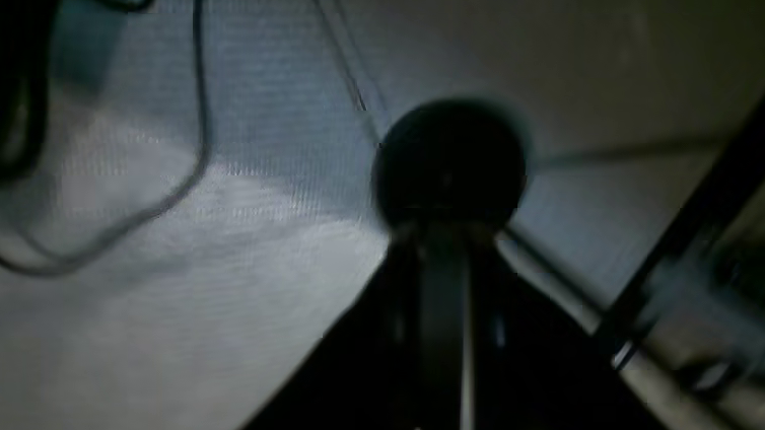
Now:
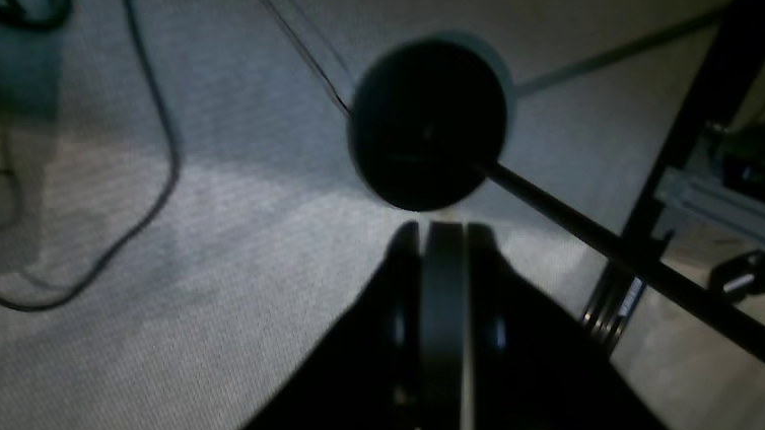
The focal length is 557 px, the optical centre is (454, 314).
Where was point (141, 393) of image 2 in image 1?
[110, 378]
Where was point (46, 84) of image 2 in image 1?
[100, 63]
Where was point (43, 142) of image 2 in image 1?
[79, 111]
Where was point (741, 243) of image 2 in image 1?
[720, 339]
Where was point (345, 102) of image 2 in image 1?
[378, 139]
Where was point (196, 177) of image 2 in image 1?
[219, 177]
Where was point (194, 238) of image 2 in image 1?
[202, 235]
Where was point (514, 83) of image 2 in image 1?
[536, 156]
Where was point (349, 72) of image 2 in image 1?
[388, 113]
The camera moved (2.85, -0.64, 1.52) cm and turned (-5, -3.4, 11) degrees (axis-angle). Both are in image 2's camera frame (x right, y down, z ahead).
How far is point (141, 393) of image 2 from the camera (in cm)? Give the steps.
In image 1: (110, 378)
Lens distortion: small
Corrected for the turn = (110, 378) rotated by (5, 3.4, -11) degrees = (170, 387)
Shift in x = 170 − 141 = 29 px
Pixels from centre = 170 − 454 = -284 px
Depth = (focal length × move right − pixels from centre × move ahead) ÷ shift = (557 × 2.85 − (-284) × 1.52) ÷ 29 = (1587.45 − (-431.68)) ÷ 29 = 2019.13 ÷ 29 = 69.6 cm
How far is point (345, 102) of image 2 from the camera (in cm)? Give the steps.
In image 1: (378, 139)
Lens distortion: small
Corrected for the turn = (378, 139) rotated by (5, 3.4, -11) degrees = (372, 101)
Shift in x = 372 − 345 = 27 px
Pixels from centre = 372 − 454 = -82 px
Depth = (focal length × move right − pixels from centre × move ahead) ÷ shift = (557 × 2.85 − (-82) × 1.52) ÷ 27 = (1587.45 − (-124.64)) ÷ 27 = 1712.09 ÷ 27 = 63.4 cm
